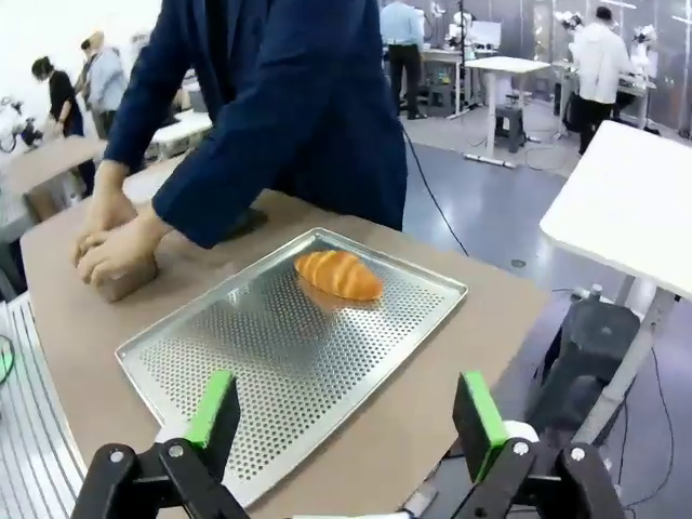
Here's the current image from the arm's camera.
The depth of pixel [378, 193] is 0.744 metres.
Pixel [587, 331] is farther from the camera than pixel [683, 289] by 0.552 metres.
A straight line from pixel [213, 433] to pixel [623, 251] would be 0.719 metres long.
